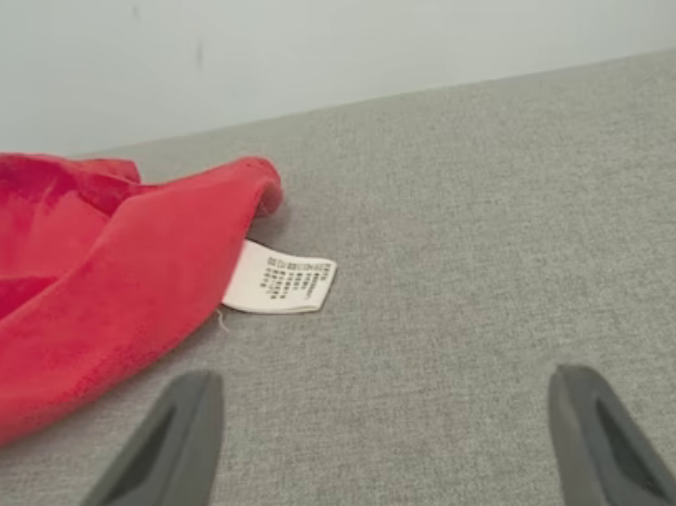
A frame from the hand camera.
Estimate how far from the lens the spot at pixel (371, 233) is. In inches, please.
11.3 in.
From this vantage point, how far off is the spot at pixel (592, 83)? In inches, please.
14.8 in.
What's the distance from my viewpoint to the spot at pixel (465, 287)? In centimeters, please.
24.6 cm.
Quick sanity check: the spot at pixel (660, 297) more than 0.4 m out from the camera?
No.
